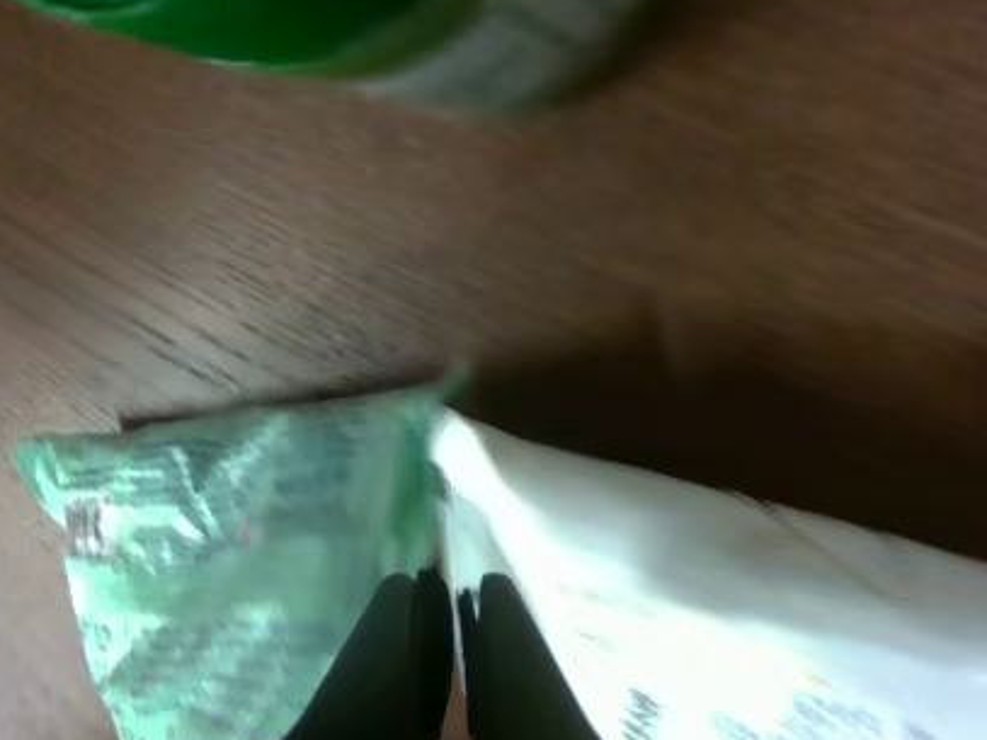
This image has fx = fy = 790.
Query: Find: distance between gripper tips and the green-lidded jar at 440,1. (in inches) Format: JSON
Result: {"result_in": 2.8}
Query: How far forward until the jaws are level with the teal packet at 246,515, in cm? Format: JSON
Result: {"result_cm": 6.0}
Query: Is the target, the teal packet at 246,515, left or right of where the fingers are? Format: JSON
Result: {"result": "left"}
